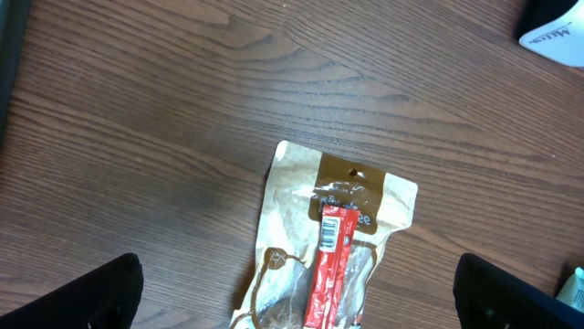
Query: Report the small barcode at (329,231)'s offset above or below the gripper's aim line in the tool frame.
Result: Down by 97 millimeters.
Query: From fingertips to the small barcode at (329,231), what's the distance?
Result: 174 millimeters.
